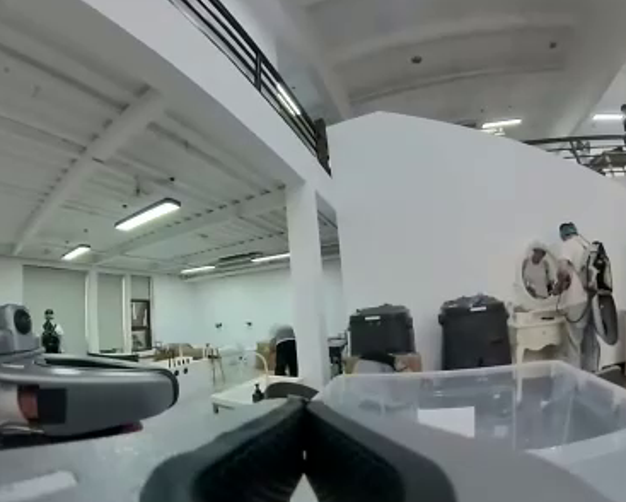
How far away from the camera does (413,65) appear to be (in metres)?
5.182

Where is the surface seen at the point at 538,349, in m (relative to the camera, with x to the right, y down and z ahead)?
(2.168, 0.886, 1.915)

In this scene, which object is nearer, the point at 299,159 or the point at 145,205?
the point at 299,159

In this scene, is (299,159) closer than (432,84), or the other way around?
(299,159)

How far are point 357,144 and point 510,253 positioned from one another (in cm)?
232.9

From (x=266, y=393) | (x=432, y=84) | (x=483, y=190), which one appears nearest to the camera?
(x=266, y=393)

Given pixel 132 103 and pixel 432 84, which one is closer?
pixel 132 103

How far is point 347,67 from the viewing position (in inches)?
207.19

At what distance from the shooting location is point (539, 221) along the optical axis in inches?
95.91

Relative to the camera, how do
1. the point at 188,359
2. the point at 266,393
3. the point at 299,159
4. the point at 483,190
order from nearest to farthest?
1. the point at 266,393
2. the point at 299,159
3. the point at 483,190
4. the point at 188,359

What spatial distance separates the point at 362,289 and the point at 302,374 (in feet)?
4.219

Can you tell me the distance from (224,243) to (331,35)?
4740mm

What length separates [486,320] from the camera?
1840 mm

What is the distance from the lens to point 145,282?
5.545 metres

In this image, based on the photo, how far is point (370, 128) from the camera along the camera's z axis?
335.0cm

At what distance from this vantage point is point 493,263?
2545 mm

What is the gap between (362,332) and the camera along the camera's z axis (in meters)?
2.214

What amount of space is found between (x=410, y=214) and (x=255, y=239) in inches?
121.51

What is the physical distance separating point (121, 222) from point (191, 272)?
341.3 centimetres

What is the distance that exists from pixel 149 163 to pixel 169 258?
3.729 m

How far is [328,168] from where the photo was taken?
3.623 metres

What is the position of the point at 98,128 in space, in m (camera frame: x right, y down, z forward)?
(-1.693, -1.015, 1.610)

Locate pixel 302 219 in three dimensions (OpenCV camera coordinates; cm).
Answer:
(-9.6, -30.3, 245.1)
